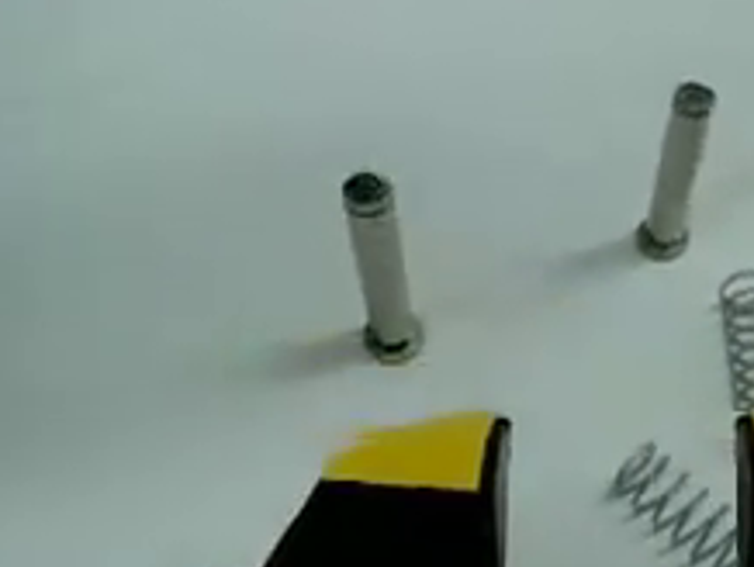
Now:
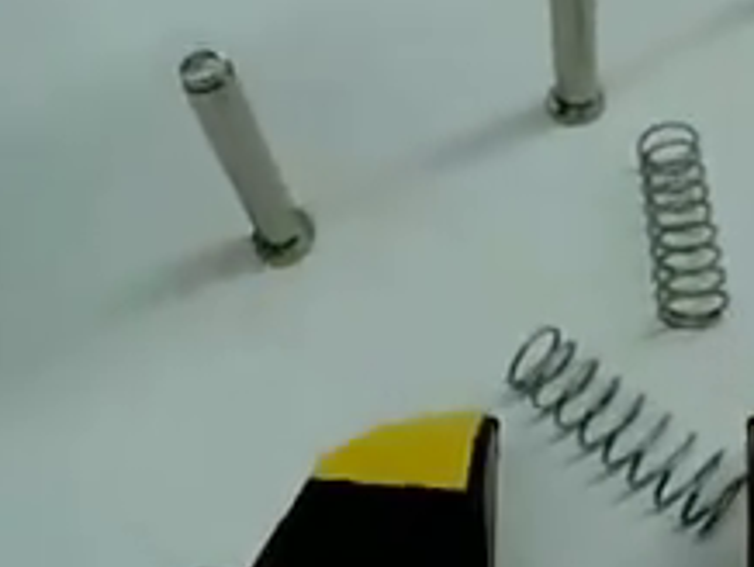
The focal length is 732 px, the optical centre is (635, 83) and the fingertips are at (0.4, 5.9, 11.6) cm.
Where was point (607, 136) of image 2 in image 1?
[690, 274]
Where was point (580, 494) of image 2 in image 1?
out of view
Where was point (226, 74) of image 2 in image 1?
[386, 198]
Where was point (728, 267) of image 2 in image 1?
out of view
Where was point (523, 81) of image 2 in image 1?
[613, 214]
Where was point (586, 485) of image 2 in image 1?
out of view
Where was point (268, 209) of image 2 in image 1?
[388, 312]
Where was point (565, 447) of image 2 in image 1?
[659, 540]
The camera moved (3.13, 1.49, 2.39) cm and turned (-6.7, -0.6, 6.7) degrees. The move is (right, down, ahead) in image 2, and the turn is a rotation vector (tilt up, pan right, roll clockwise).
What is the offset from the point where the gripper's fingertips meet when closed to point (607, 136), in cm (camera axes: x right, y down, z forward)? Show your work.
Same point in image 1: (690, 274)
Lens distortion: small
With the camera's turn undone = (690, 274) rotated by (6.7, 0.6, -6.7) degrees = (713, 177)
Shift in x = 713 - 607 = 106 px
Pixels from centre = 713 - 635 = 78 px
Depth = (focal length × move right - pixels from centre × move ahead) / shift = (732 × 3.13 - 78 × 2.39) / 106 = (2291.16 - 186.42) / 106 = 2104.74 / 106 = 19.9 cm
Right of the camera = (x - centre x) × depth / focal length = (607 - 635) × 19.9 / 732 = -0.8 cm
Down from the camera = (y - centre y) × depth / focal length = (136 - 83) × 19.9 / 732 = 1.4 cm
Offset = (right, down, depth) - fingertips = (-0.8, 1.4, 19.9) - (0.4, 5.9, 11.6) = (-1.2, -4.5, 8.3) cm
Would closing now pinch that exact spot? no
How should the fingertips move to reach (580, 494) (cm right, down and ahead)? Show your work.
Same point in image 1: out of view, so can't triangulate
Depth ≈ 12.4 cm
Right of the camera ≈ -1.1 cm
Down from the camera ≈ 7.9 cm
Offset = (right, down, depth) - fingertips = (-1.1, 7.9, 12.4) - (0.4, 5.9, 11.6) = (-1.5, 2.0, 0.8) cm
Would closing now pinch that exact spot? no
